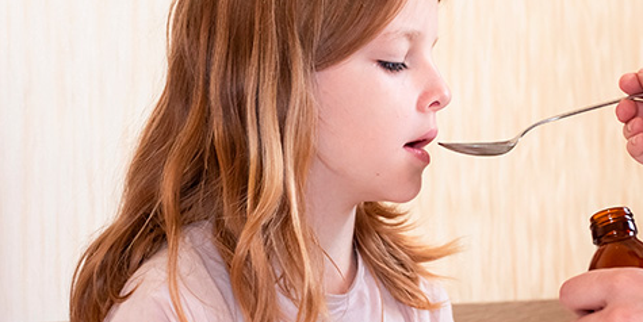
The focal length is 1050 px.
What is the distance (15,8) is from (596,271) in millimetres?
798

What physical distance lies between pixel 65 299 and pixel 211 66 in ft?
1.27

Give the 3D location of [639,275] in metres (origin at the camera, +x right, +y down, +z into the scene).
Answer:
(0.21, 0.08, 0.69)

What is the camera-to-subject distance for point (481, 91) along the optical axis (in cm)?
171

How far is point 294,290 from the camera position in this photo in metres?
1.03

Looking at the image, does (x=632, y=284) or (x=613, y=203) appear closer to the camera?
(x=632, y=284)

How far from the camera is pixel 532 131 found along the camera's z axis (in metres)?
1.76

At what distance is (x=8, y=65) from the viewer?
4.07 ft

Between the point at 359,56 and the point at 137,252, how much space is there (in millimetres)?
290

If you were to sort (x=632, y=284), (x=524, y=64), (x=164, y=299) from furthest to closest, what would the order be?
(x=524, y=64)
(x=164, y=299)
(x=632, y=284)

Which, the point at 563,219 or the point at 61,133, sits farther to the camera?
the point at 563,219

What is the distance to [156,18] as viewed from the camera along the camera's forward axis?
1362 millimetres

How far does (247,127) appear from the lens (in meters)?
1.04

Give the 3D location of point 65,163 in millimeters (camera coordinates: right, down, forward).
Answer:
(-305, 3, 1285)

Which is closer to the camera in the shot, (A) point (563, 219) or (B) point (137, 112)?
(B) point (137, 112)

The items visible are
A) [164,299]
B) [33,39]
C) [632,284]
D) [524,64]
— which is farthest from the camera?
[524,64]

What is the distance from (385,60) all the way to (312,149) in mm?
116

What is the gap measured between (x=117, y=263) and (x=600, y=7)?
1147mm

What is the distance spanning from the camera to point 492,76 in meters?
1.72

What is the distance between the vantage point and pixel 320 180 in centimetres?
108

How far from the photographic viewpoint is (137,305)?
0.95 m

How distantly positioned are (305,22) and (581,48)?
93 cm

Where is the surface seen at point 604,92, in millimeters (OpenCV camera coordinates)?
(507, -123, 1860)
